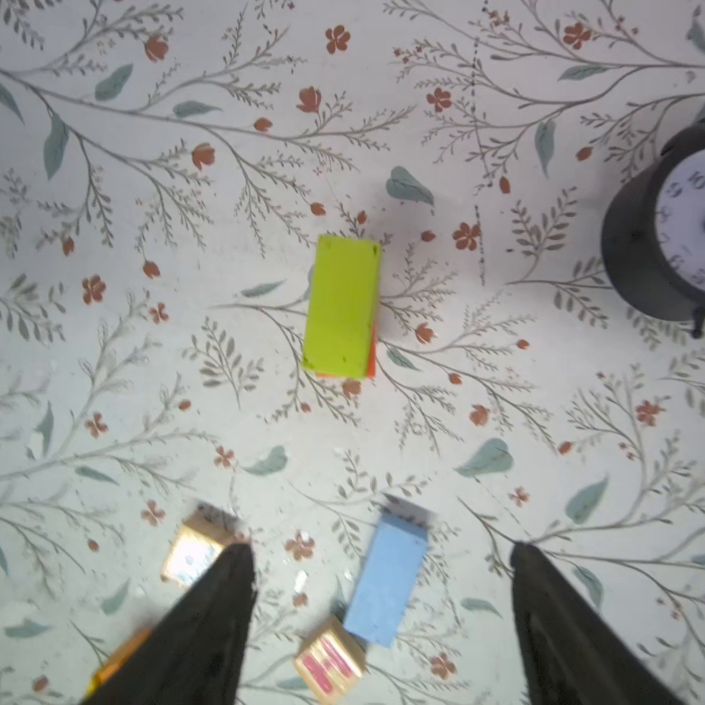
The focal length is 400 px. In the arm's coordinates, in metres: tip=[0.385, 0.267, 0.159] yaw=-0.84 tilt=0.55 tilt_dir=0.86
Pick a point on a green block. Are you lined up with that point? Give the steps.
Green block: pixel (346, 270)
Where the gripper would land: (398, 454)
Gap right in the image ≈ -0.022 m
Gap up in the image ≈ 0.088 m
Image right, in the arm's axes = (cos(yaw), sin(yaw)) = (cos(-0.84), sin(-0.84)) = (0.667, -0.745)
Image up, in the arm's axes = (-sin(yaw), cos(yaw)) = (0.745, 0.667)
Move = gap right × image right + gap up × image up = -0.022 × (0.667, -0.745) + 0.088 × (0.745, 0.667) = (0.051, 0.075) m
Target = tip + move = (0.385, 0.267) + (0.051, 0.075) = (0.436, 0.342) m
Length of the move = √(0.051² + 0.075²) = 0.091 m
Lined up (within 0.02 m)? 0.091 ≥ 0.02, so no
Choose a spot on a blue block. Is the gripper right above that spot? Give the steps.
Blue block: pixel (396, 551)
Where the gripper would land: (398, 454)
Gap right in the image ≈ -0.002 m
Gap up in the image ≈ -0.048 m
Image right, in the arm's axes = (cos(yaw), sin(yaw)) = (cos(-0.84), sin(-0.84)) = (0.667, -0.745)
Image up, in the arm's axes = (-sin(yaw), cos(yaw)) = (0.745, 0.667)
Move = gap right × image right + gap up × image up = -0.002 × (0.667, -0.745) + (-0.048) × (0.745, 0.667) = (-0.037, -0.031) m
Target = tip + move = (0.385, 0.267) + (-0.037, -0.031) = (0.348, 0.236) m
Length of the move = √((-0.037)² + (-0.031)²) = 0.048 m
Lined up (within 0.02 m)? 0.048 ≥ 0.02, so no
